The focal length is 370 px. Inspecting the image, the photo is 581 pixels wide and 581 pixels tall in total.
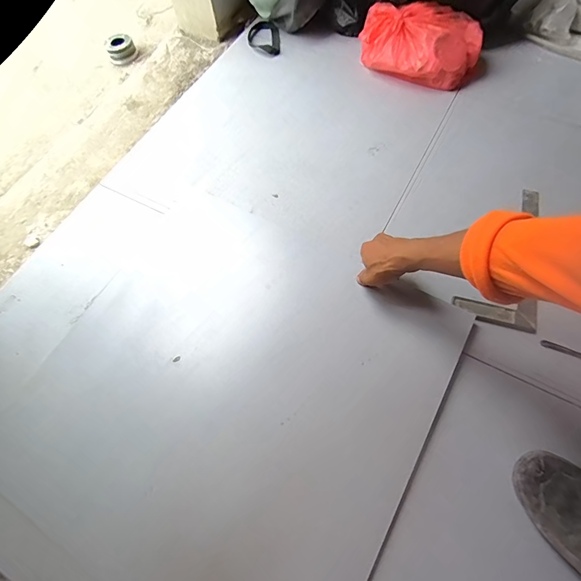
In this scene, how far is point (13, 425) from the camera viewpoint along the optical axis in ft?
1.963

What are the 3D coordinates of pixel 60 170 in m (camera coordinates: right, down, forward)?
(-0.564, -0.296, 0.905)

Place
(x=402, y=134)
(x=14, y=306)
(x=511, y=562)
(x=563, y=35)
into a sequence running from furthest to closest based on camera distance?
(x=563, y=35)
(x=402, y=134)
(x=14, y=306)
(x=511, y=562)

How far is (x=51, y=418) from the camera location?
0.593 metres

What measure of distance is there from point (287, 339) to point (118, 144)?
70.1cm

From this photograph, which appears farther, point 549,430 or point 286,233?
point 286,233

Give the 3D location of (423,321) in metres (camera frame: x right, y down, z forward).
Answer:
(0.221, 0.051, 0.613)

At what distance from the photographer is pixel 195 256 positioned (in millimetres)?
705

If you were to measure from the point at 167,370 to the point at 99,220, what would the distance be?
38.4 centimetres

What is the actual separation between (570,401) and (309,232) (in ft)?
1.661

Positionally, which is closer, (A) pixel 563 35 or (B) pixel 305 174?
(B) pixel 305 174

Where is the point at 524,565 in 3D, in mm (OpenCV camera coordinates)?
(327, 383, 514)

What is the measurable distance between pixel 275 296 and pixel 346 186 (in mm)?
298

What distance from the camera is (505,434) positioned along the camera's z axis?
0.554 meters

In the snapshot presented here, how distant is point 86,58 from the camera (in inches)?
46.72

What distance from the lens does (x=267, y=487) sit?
53.2 centimetres

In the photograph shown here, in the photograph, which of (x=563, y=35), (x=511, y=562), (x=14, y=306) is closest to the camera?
(x=511, y=562)

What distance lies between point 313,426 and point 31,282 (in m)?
0.605

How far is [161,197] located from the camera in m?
0.787

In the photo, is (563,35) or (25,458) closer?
(25,458)

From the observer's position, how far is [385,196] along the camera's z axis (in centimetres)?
75.9

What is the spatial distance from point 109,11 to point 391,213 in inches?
49.90

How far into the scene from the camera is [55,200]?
0.864 metres
